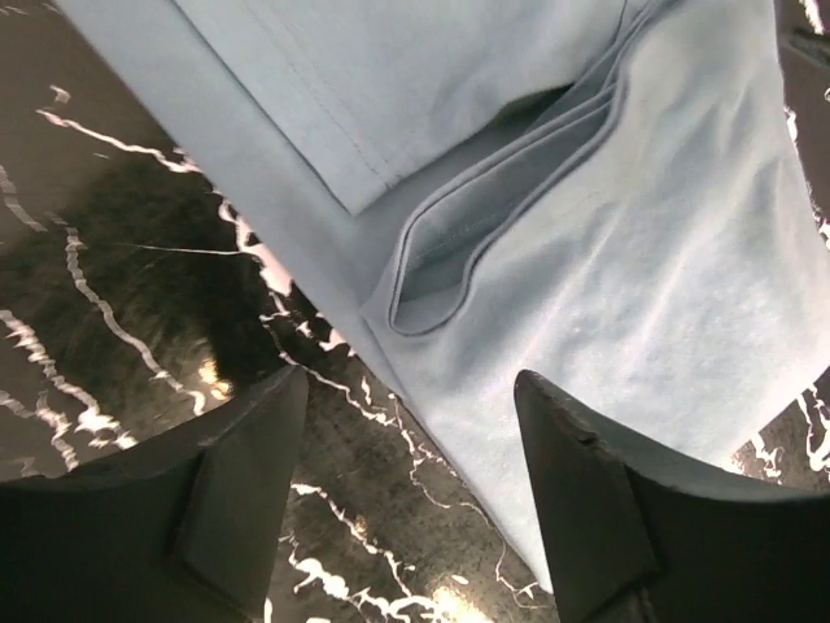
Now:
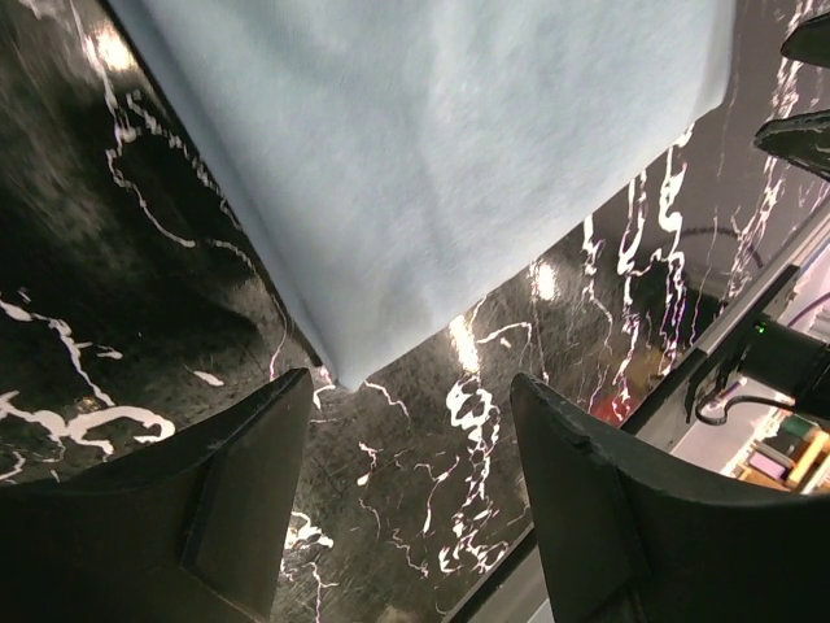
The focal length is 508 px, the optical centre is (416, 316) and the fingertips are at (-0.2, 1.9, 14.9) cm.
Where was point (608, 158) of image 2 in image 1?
[733, 420]
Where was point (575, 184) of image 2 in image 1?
[705, 442]
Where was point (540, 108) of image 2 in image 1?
[661, 401]
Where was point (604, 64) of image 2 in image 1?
[709, 363]
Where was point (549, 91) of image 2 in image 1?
[665, 390]
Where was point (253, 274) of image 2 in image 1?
[482, 517]
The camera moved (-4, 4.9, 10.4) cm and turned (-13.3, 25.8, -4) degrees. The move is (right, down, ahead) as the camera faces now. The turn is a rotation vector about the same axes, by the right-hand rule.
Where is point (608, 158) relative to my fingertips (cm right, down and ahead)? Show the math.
In image 1: (733, 420)
Lens distortion: small
With the camera's turn undone = (733, 420) rotated by (13.3, -25.8, 4) degrees = (464, 304)
Disparity in y = 304 - 158 = 146 px
Pixels from centre = 304 - 316 = -12 px
Depth = (focal length × move down - pixels from centre × move ahead) / disparity = (508 × 4.9 - (-12) × 10.4) / 146 = (2489.2 - (-124.8)) / 146 = 2614 / 146 = 17.9 cm
Right of the camera = (x - centre x) × depth / focal length = (608 - 416) × 17.9 / 508 = 6.8 cm
Down from the camera = (y - centre y) × depth / focal length = (158 - 316) × 17.9 / 508 = -5.6 cm
Offset = (right, down, depth) - fingertips = (6.8, -5.6, 17.9) - (-0.2, 1.9, 14.9) = (7.0, -7.5, 3.0) cm
Would closing now pinch that exact spot? no
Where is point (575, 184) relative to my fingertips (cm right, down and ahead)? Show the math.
In image 1: (705, 442)
Lens distortion: small
With the camera's turn undone = (705, 442) rotated by (13.3, -25.8, 4) degrees = (441, 321)
Disparity in y = 321 - 184 = 137 px
Pixels from centre = 321 - 316 = 5 px
Depth = (focal length × move down - pixels from centre × move ahead) / disparity = (508 × 4.9 - 5 × 10.4) / 137 = (2489.2 - 52) / 137 = 2437.2 / 137 = 17.8 cm
Right of the camera = (x - centre x) × depth / focal length = (575 - 416) × 17.8 / 508 = 5.6 cm
Down from the camera = (y - centre y) × depth / focal length = (184 - 316) × 17.8 / 508 = -4.6 cm
Offset = (right, down, depth) - fingertips = (5.6, -4.6, 17.8) - (-0.2, 1.9, 14.9) = (5.8, -6.5, 2.9) cm
Would closing now pinch that exact spot? no
